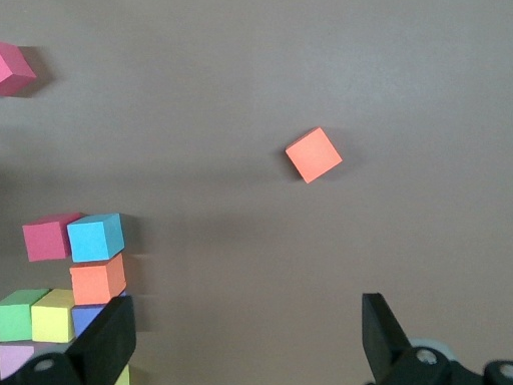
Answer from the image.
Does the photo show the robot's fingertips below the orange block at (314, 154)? Yes.
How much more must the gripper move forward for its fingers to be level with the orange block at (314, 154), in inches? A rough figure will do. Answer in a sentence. The forward distance from the fingertips along the tool axis to the orange block at (314, 154) is 16 inches.
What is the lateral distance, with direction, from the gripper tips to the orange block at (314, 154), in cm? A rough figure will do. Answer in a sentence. In the left-right direction, the orange block at (314, 154) is displaced from the claw by 7 centimetres to the right.
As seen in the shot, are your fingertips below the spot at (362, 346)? No.
